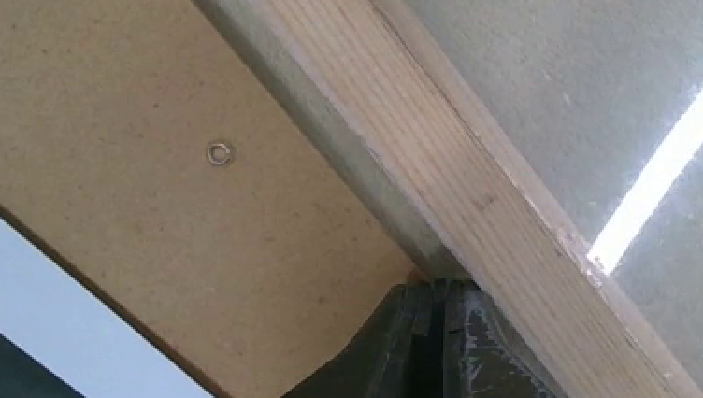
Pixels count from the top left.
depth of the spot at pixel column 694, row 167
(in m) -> It's about 0.148 meters away.
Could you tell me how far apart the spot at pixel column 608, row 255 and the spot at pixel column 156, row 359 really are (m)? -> Roughly 0.087 meters in a straight line.
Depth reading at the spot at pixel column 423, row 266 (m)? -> Estimated at 0.151 meters.
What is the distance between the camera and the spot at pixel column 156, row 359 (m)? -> That's 0.155 meters.
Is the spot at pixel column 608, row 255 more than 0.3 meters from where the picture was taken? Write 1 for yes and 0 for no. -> 0
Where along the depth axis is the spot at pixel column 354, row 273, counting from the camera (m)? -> Approximately 0.151 meters.
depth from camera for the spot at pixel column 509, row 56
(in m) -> Around 0.145 meters.
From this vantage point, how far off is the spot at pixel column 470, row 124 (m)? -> Around 0.146 meters.
